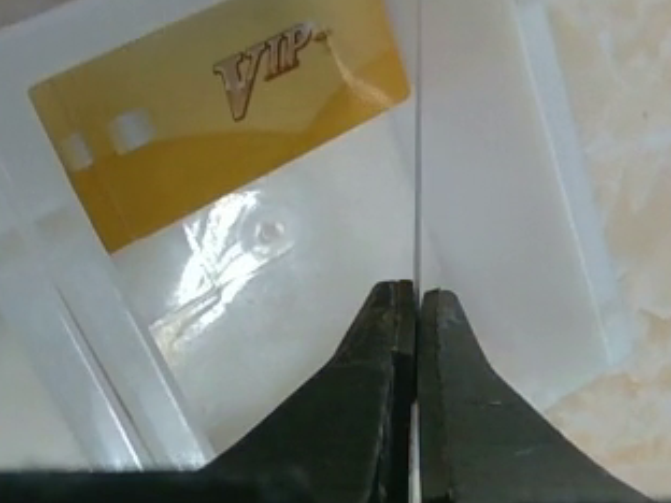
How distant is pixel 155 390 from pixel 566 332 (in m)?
0.120

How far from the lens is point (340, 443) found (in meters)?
0.086

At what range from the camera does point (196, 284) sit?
274 millimetres

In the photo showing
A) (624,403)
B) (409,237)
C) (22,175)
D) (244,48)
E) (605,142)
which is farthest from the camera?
(624,403)

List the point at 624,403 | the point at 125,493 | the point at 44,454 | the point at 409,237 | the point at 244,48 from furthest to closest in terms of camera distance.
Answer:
the point at 624,403 → the point at 409,237 → the point at 44,454 → the point at 244,48 → the point at 125,493

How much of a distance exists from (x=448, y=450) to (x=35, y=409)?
0.199 metres

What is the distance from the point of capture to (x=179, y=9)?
0.564 ft

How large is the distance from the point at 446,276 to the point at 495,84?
10.0 centimetres

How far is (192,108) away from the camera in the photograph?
22.9cm

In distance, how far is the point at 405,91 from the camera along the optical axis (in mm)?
256

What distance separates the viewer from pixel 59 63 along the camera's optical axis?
0.540 ft

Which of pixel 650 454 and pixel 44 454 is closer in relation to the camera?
pixel 44 454

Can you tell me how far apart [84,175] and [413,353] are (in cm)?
13.2

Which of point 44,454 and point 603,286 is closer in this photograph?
point 603,286

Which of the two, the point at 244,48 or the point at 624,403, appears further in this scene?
the point at 624,403

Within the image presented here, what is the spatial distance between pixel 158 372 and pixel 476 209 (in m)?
0.112

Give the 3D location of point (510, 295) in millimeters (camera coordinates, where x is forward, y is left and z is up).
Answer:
(272, -52, -13)

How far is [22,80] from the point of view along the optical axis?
0.163 metres

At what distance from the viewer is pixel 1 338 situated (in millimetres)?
249

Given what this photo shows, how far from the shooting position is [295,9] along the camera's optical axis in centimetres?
23.5

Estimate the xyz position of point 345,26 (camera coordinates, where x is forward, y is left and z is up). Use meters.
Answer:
(0.242, -0.003, 0.059)

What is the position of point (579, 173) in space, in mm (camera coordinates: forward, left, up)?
(223, -60, 19)

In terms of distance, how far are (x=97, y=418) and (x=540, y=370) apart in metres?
0.141
